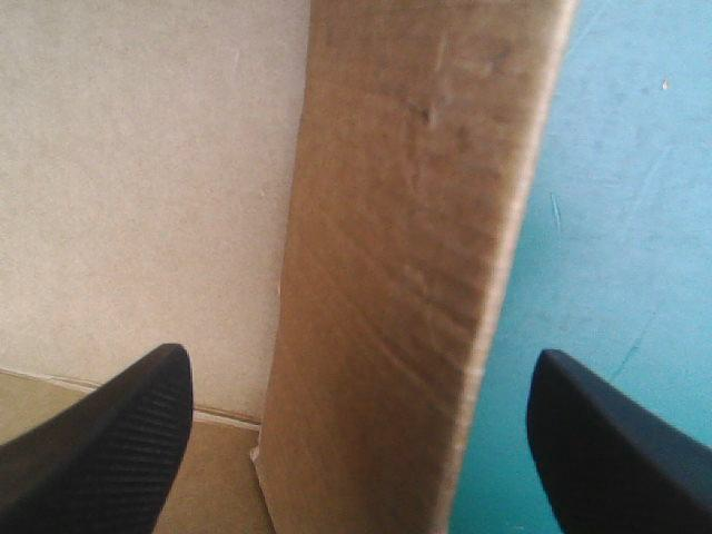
farther from camera (the spot at pixel <592, 404> vs the spot at pixel <706, 96>): the spot at pixel <706, 96>
the spot at pixel <109, 356> range from camera: 0.213 m
range to the worktop at pixel <623, 223>: 0.175 m
